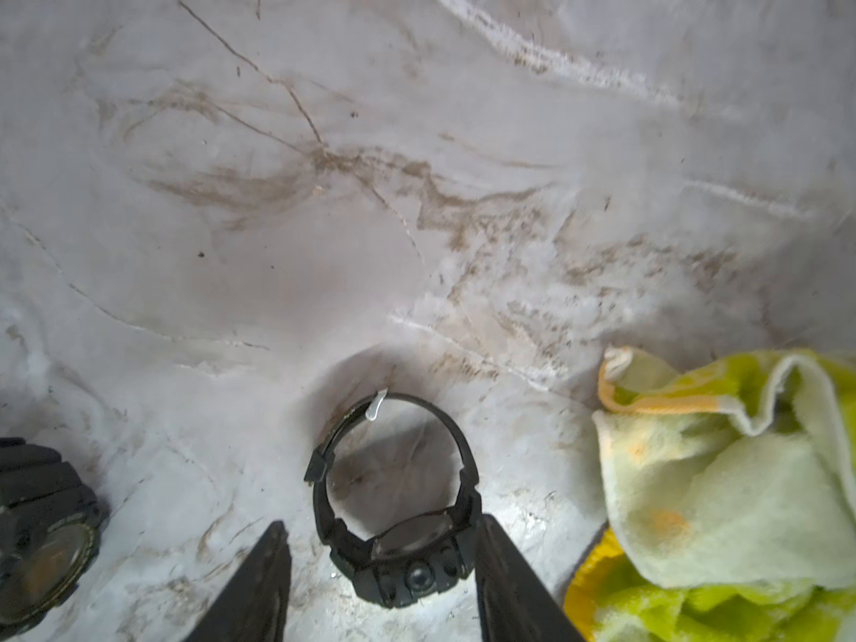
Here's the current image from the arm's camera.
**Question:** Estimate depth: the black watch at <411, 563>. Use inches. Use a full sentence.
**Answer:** The camera is separated from the black watch at <411, 563> by 5.3 inches.

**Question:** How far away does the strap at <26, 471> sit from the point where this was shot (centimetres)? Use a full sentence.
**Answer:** From the lens, the strap at <26, 471> is about 15.3 centimetres away.

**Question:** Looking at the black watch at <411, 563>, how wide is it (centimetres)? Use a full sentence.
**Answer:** The breadth of the black watch at <411, 563> is about 7.4 centimetres.

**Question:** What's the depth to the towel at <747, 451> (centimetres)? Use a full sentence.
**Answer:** The camera is separated from the towel at <747, 451> by 13.9 centimetres.

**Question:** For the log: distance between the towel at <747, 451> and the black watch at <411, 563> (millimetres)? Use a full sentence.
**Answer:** Taking depth into account, the towel at <747, 451> and the black watch at <411, 563> are 136 millimetres apart.

